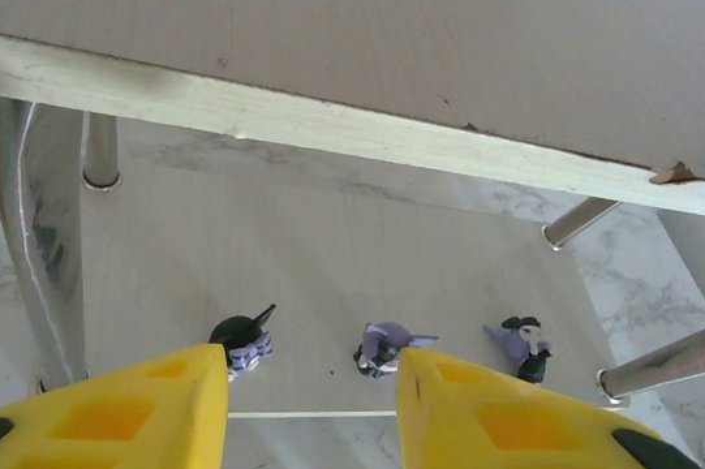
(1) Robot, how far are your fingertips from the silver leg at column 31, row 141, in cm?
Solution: 9 cm.
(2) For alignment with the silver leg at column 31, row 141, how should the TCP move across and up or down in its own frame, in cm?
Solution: 7 cm to the left, then 3 cm up.
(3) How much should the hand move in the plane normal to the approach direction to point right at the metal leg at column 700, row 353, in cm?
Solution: 30 cm to the right, then 21 cm down.
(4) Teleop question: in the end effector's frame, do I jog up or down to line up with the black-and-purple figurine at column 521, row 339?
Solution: Down.
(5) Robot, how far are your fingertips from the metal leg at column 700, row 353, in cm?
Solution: 43 cm.
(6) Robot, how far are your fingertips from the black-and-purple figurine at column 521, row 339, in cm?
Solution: 38 cm.
